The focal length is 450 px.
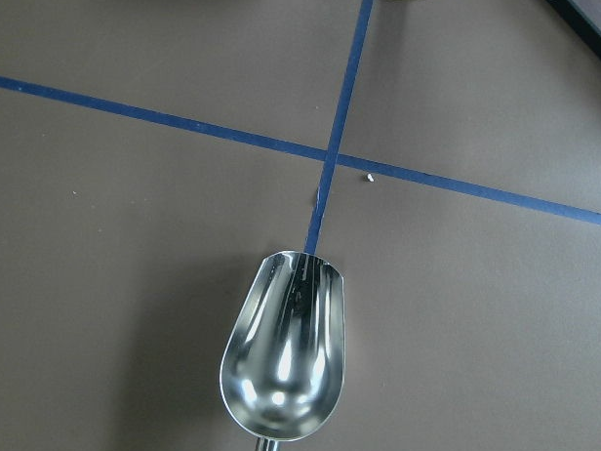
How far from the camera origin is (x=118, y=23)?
1.353 feet

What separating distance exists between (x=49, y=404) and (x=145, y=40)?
0.333m

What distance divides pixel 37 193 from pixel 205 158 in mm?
152

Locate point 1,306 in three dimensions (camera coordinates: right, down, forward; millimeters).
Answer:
(-262, 70, 395)

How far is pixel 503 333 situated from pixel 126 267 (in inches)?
13.37

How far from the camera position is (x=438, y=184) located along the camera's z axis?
0.409m

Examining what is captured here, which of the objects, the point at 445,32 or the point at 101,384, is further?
the point at 445,32

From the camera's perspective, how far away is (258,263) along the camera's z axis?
0.402 meters

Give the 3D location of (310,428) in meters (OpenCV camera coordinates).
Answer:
(0.008, 0.157, 0.352)

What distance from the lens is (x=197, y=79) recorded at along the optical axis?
0.411 m

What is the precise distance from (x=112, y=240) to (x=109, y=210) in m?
0.027

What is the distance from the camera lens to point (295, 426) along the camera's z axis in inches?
13.92

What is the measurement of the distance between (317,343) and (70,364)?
0.707 feet

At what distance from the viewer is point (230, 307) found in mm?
399

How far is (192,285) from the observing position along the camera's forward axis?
0.399m

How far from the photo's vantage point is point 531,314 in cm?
40.3

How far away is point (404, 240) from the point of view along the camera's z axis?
1.329 ft

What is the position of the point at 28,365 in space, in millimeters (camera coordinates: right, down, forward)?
(-236, 121, 392)

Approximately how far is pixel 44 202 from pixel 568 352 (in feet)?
1.592
